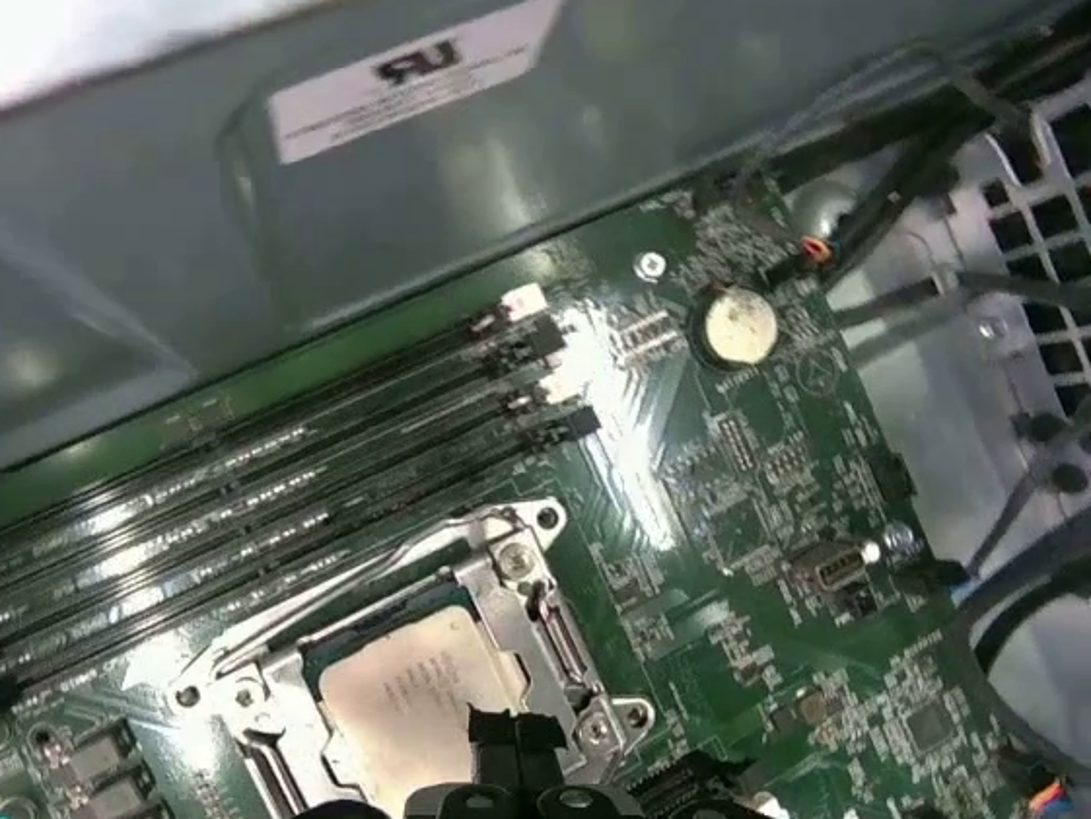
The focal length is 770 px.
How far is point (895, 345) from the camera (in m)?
0.230
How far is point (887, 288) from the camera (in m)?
0.232
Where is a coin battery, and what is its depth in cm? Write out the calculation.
Location: (739, 323)
Opposite edges: (706, 360), (766, 299)
Apparent span = √((766 - 706)² + (360 - 299)²) = 86 px
Actual span ≈ 2.3 cm
Depth = focal length · actual span / apparent span = 770 · 2.3 / 86 = 20.6 cm
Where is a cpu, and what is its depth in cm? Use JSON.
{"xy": [498, 724], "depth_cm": 15.2}
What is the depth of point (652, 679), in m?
0.199
